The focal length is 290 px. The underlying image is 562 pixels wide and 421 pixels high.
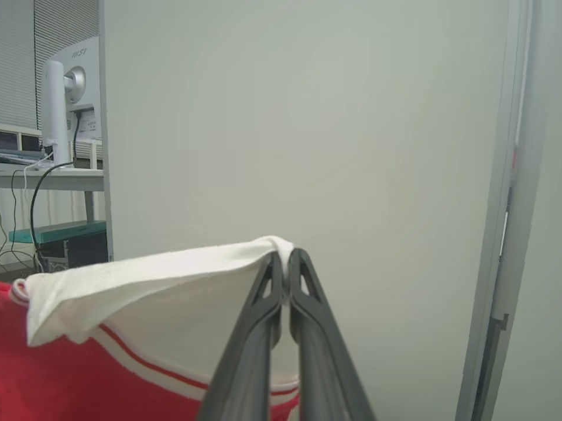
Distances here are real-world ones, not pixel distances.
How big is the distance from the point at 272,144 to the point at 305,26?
0.26 meters

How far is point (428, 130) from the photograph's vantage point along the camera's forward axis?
557 millimetres

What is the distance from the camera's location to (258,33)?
646 millimetres

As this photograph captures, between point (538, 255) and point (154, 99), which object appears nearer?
point (538, 255)

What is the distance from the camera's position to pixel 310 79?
2.028 ft

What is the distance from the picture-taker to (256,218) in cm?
68.1

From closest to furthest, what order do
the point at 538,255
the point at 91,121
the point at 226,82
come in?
the point at 538,255
the point at 226,82
the point at 91,121

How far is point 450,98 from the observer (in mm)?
541

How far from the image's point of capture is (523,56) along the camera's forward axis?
1.631 ft

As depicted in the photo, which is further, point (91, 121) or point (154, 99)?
point (91, 121)

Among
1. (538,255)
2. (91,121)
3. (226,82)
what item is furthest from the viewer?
(91,121)

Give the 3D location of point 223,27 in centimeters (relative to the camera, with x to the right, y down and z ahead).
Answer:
(-13.6, -43.2, 67.1)

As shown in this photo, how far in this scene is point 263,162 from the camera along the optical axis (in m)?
0.67

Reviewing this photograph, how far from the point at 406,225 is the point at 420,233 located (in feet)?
0.10

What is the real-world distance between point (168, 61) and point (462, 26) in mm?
657

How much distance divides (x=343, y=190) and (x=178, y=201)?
420mm

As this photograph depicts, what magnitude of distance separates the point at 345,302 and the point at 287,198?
261 millimetres

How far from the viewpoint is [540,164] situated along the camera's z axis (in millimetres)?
506

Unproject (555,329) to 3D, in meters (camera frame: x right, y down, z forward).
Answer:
(0.509, 0.221, 0.514)

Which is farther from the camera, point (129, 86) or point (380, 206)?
point (129, 86)

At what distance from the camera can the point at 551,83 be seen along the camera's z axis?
490 millimetres

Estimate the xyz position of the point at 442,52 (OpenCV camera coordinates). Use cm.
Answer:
(30.6, -30.1, 53.8)

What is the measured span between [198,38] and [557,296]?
0.93 m
